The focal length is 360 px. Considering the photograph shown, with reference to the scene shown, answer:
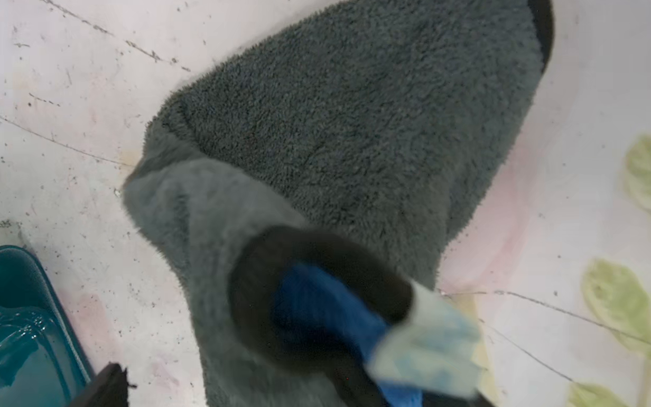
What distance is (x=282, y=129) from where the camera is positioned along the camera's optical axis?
0.14 meters

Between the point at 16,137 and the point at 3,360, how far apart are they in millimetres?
135

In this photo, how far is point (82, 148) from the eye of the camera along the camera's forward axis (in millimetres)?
179

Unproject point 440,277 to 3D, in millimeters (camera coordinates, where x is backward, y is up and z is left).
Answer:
(-174, -31, -50)

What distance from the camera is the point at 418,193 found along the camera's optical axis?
0.448ft

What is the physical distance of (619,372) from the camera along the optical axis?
6.90 inches

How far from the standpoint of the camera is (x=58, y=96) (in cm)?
17.4

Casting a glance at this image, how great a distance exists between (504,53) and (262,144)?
0.308ft

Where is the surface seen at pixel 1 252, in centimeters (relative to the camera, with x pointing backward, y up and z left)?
(-18.2, -2.8, 19.0)

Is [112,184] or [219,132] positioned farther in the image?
[112,184]

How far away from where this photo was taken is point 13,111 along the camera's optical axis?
17.9 cm

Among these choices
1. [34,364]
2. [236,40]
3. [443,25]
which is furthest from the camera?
[34,364]

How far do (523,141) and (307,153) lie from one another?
0.09m

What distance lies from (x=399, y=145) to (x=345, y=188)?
0.082 ft

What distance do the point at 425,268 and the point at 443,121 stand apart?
0.05 m

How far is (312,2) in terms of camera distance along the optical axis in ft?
0.49

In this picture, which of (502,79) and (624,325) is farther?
(624,325)

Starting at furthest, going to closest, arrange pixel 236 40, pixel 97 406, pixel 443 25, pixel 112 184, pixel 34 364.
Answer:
pixel 34 364 > pixel 112 184 > pixel 236 40 > pixel 443 25 > pixel 97 406

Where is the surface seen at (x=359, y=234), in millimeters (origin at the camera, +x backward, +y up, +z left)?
(-131, -10, -11)

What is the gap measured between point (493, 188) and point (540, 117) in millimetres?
31

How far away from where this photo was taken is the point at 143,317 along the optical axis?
0.20 meters

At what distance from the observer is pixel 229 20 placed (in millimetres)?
156

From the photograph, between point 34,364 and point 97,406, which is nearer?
point 97,406
